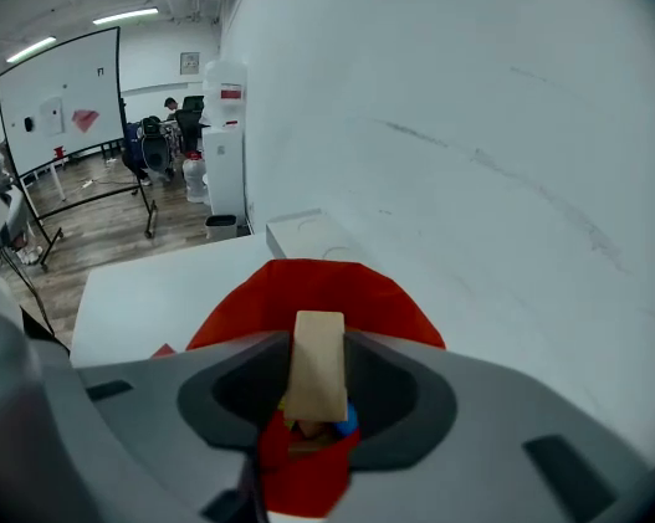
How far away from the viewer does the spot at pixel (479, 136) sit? I'd estimate 146 mm.
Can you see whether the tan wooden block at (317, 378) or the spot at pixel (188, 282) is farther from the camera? The spot at pixel (188, 282) sits farther back.
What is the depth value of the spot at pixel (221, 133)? Depth: 969 mm.
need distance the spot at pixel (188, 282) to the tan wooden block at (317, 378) Straight line: 343 mm.
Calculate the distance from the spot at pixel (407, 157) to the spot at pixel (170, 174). They're about 2953 mm apart.
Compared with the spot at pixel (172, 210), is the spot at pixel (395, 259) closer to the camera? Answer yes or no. Yes
